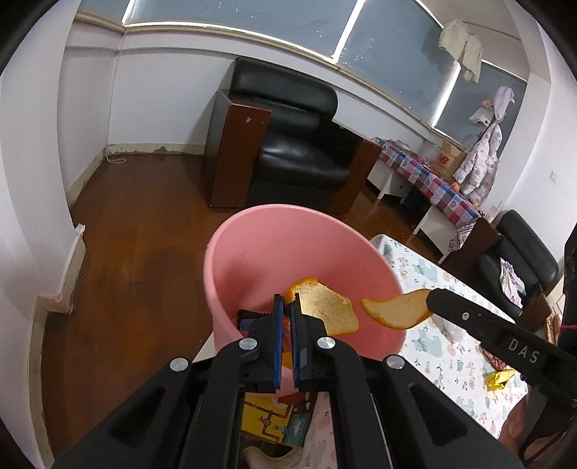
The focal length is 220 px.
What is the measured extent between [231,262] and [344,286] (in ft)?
0.548

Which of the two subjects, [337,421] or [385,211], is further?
[385,211]

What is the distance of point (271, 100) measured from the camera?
1.224m

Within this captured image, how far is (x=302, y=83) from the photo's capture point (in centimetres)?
124.6

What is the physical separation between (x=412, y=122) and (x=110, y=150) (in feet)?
9.401

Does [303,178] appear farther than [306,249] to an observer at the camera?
Yes

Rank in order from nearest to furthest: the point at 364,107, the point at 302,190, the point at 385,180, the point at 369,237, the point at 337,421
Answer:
the point at 337,421
the point at 302,190
the point at 369,237
the point at 364,107
the point at 385,180

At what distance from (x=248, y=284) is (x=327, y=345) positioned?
27.7 centimetres

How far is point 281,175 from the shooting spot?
104.8 cm

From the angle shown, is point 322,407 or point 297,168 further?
point 297,168

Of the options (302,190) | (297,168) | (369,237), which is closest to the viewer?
(297,168)

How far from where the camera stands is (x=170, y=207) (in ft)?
3.290

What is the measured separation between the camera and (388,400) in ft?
0.178

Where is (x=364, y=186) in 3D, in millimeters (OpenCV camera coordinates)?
(815, -617, 2196)

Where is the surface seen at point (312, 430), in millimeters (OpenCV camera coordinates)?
(33, 241, 214)

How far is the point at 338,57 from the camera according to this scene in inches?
49.14

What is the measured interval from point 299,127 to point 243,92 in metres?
0.438

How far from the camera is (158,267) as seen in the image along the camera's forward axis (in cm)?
74.4

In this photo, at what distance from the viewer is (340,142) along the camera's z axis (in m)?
1.229

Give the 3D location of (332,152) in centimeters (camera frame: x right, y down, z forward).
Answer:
(28.6, -58.6, 129.6)

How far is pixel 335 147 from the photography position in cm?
127.2

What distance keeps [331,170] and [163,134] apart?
124.7 centimetres

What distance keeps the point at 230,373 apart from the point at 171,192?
1249 millimetres
